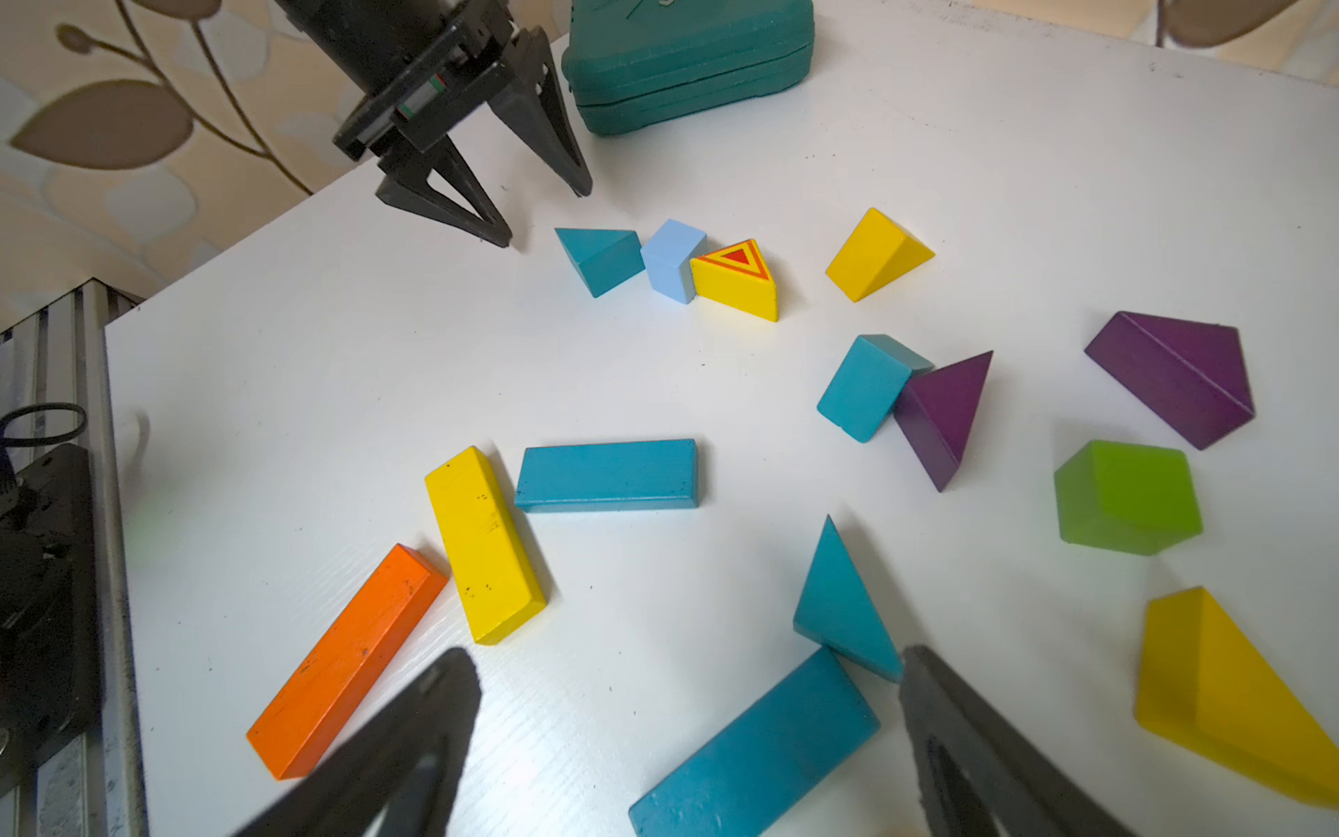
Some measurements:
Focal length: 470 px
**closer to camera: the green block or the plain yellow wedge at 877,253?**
the green block

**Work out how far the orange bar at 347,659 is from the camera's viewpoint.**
about 21.4 centimetres

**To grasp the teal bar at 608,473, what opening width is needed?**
about 3.1 centimetres

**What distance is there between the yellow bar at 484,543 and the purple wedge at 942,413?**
about 21.6 centimetres

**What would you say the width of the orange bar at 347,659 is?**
about 3.3 centimetres

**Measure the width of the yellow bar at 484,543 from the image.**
about 3.5 centimetres

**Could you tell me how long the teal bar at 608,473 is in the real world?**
about 9.1 centimetres

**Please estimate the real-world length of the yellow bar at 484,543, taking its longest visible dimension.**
about 9.2 centimetres

